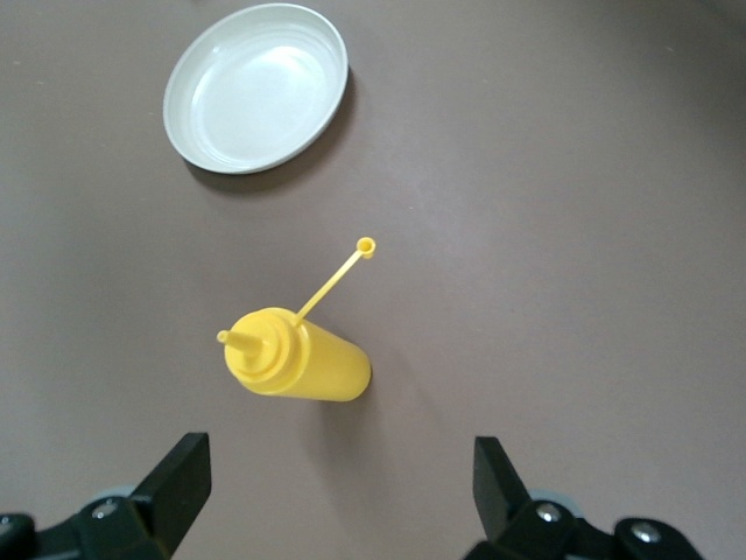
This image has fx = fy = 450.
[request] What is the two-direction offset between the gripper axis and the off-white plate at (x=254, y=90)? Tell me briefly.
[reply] Move the gripper 11.3 centimeters left and 22.3 centimeters up.
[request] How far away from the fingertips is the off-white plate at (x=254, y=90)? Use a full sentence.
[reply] The distance from the fingertips to the off-white plate is 41.6 centimeters.
